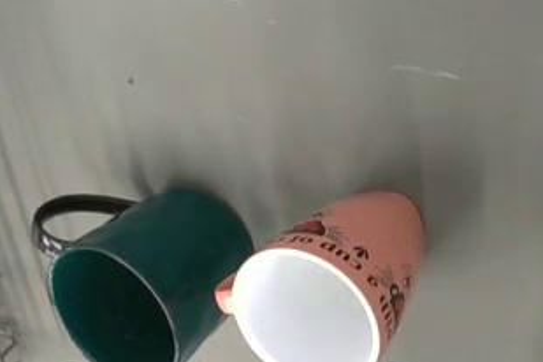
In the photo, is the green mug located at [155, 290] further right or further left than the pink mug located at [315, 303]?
Left.
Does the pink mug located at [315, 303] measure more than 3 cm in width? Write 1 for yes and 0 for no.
1
